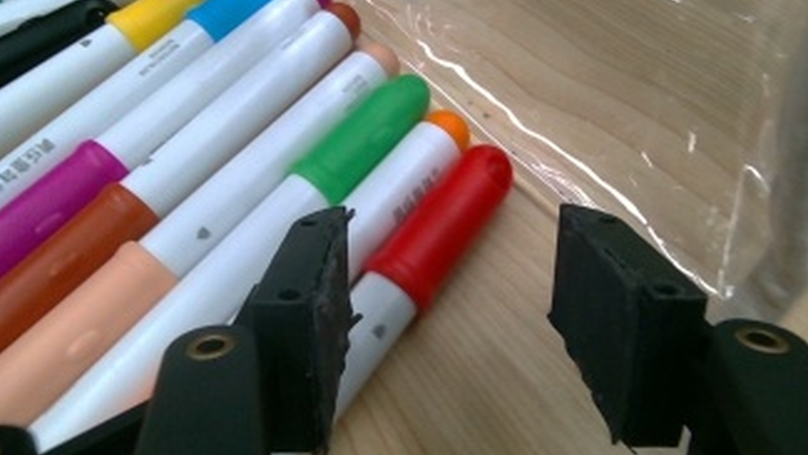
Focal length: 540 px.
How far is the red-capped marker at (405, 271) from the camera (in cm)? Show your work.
Real size ≈ 1.6 cm
Opposite edges: (381, 252), (433, 294)
Apparent size = √((433 - 381)² + (294 - 252)²) = 67 px
Distance = focal length × real size / apparent size = 540 × 1.6 / 67 = 12.9 cm
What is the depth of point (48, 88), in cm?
15.7
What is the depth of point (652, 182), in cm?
14.8
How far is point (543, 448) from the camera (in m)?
0.114
